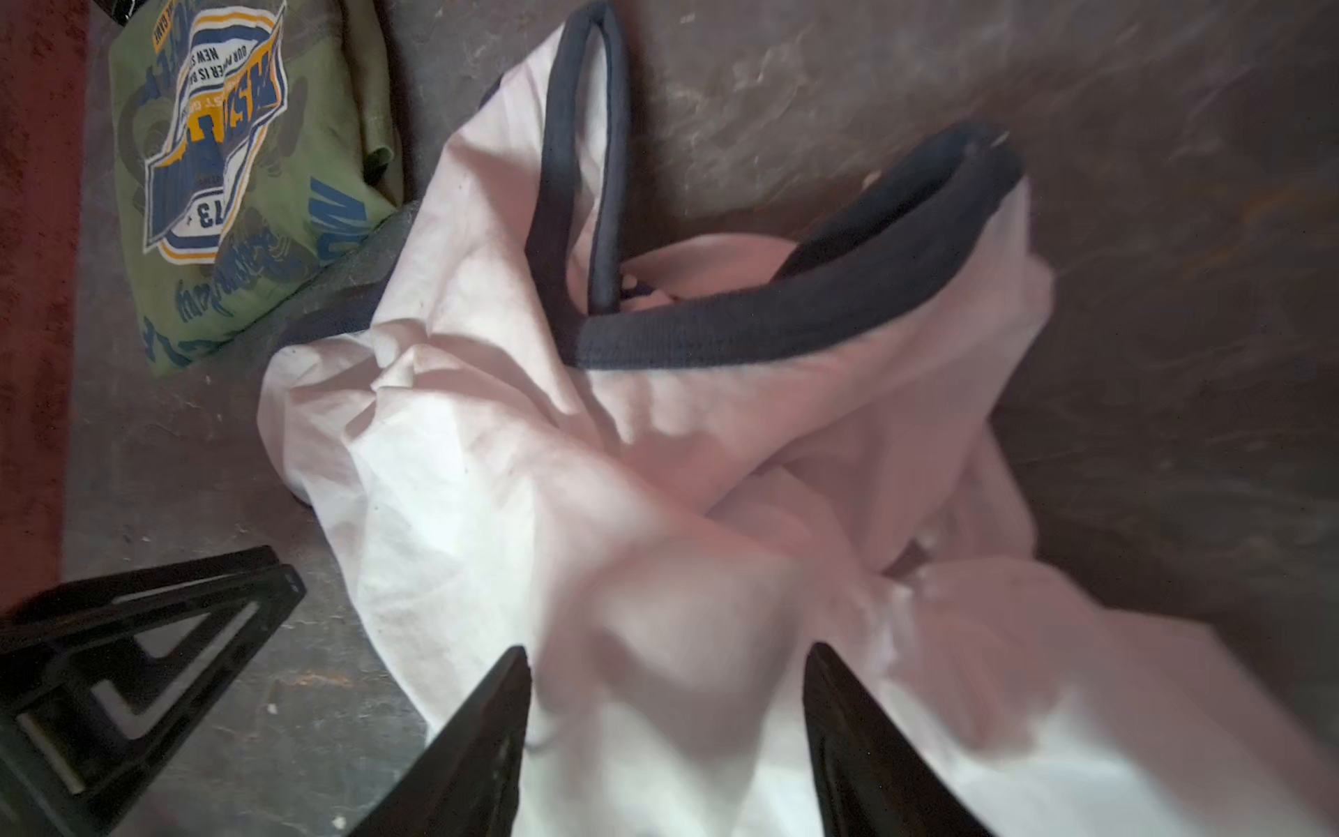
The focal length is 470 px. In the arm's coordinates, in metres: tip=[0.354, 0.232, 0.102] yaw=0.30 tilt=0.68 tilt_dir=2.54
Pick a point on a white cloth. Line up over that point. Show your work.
White cloth: pixel (434, 425)
Where the gripper would land: (762, 567)
Error right in the image: about -0.080 m
Error up in the image: about 0.049 m
Image right, in the arm's axes = (cos(yaw), sin(yaw)) = (cos(0.30), sin(0.30)) = (0.955, 0.296)
Image up, in the arm's axes = (-sin(yaw), cos(yaw)) = (-0.296, 0.955)
Move = error right * image right + error up * image up = -0.080 * (0.955, 0.296) + 0.049 * (-0.296, 0.955) = (-0.091, 0.023) m
Goal = tip + move = (0.354, 0.232) + (-0.091, 0.023) = (0.263, 0.255) m
Length of the move = sqrt((-0.091)^2 + 0.023^2) = 0.094 m
Lined up before the move (within 0.02 m)? 0.094 >= 0.02, so no
